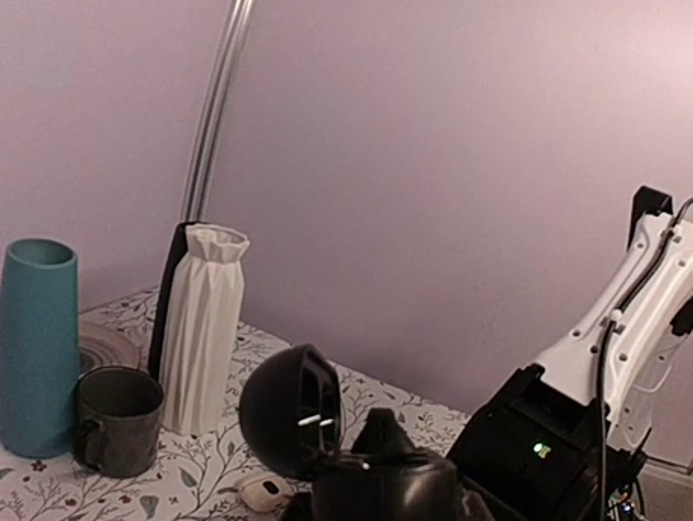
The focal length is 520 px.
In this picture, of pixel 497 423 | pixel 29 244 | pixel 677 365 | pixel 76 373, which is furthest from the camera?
pixel 677 365

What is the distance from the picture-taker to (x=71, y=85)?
0.608 meters

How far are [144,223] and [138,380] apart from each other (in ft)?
1.364

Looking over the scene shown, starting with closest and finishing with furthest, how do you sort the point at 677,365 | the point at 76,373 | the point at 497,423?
the point at 497,423 → the point at 76,373 → the point at 677,365

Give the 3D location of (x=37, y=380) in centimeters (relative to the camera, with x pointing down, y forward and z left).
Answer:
(11.3, 41.9, 29.2)

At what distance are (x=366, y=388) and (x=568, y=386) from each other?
0.549 m

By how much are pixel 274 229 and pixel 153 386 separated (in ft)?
1.501

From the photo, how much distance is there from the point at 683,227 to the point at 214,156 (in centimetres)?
80.9

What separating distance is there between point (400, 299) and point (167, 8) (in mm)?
605

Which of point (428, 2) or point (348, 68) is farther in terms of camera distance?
point (348, 68)

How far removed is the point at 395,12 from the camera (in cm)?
77.0

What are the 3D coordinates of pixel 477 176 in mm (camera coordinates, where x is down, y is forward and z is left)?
(-129, 768, -200)

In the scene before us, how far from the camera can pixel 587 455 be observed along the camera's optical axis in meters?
0.243

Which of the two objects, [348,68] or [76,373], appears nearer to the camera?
[76,373]

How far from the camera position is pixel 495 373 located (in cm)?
80.7

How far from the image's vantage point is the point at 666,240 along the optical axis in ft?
1.069

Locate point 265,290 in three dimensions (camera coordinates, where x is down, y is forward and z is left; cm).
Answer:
(5.4, 94.3, 14.9)

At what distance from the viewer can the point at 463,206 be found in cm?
78.4

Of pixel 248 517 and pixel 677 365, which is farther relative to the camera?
pixel 677 365

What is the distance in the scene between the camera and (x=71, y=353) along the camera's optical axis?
44.9cm

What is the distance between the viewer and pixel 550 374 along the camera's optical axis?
28.0 centimetres

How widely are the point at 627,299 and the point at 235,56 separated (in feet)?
2.642

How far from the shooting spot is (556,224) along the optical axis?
73.4 centimetres
